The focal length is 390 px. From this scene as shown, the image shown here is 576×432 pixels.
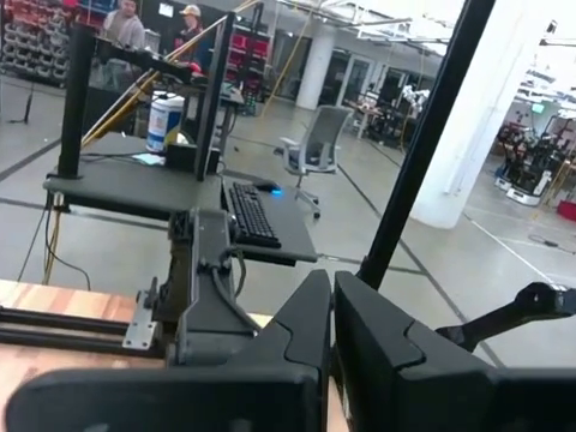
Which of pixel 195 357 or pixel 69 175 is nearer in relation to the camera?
pixel 195 357

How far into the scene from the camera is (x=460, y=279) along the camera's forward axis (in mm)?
3464

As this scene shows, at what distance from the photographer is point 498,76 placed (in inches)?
147.32

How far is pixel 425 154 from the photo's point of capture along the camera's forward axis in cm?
68.5

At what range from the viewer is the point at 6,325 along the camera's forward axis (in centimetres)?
78.1

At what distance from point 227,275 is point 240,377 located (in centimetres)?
43.7

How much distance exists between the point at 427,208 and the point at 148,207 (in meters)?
3.892

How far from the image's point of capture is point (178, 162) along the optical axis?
1379mm

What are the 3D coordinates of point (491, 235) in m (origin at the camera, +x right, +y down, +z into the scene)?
(2.542, 0.247, 4.771)

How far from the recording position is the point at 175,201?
1.136 metres

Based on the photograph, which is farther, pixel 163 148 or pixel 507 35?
pixel 507 35

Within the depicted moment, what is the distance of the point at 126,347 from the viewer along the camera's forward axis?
2.582 ft

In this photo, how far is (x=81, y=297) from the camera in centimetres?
91.7

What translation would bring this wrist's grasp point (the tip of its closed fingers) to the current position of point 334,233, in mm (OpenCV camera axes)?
(420, 142, 3518)

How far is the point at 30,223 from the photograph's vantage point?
2.726 meters

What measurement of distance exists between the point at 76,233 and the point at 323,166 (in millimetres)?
2117

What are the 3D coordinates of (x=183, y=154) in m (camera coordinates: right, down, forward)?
(-0.366, -0.216, 1.368)

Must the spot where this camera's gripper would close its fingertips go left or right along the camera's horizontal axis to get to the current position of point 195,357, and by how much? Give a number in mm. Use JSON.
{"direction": "left", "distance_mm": 98}

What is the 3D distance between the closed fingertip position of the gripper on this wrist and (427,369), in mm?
54

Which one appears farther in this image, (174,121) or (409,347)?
(174,121)

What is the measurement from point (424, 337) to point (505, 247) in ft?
16.932

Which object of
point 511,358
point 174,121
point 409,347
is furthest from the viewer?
point 511,358

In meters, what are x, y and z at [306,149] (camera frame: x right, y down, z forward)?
(0.169, -0.599, 3.511)

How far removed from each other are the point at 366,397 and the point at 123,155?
143.0cm

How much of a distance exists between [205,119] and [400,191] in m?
0.669

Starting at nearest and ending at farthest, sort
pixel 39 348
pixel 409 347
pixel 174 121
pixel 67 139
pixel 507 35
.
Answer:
1. pixel 409 347
2. pixel 39 348
3. pixel 67 139
4. pixel 174 121
5. pixel 507 35

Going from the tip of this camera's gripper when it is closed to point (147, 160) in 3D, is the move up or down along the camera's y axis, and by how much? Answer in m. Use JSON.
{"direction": "up", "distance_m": 0.214}
